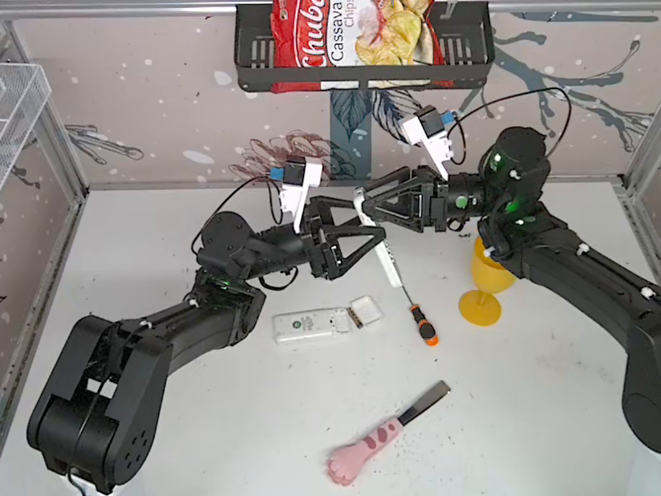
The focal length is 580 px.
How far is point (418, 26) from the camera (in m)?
0.875
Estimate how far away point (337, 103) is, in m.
1.142
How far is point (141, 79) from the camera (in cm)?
109.1
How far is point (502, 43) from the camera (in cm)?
104.7
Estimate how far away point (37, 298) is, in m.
1.116
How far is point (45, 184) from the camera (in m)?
1.156
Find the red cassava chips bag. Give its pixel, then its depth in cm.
(331, 32), 88.8 cm
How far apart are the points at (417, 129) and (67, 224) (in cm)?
85.7
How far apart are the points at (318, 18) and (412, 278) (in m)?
0.484
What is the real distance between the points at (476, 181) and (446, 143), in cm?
6.2
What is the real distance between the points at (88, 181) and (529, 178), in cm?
97.1
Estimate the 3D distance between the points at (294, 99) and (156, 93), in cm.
26.5
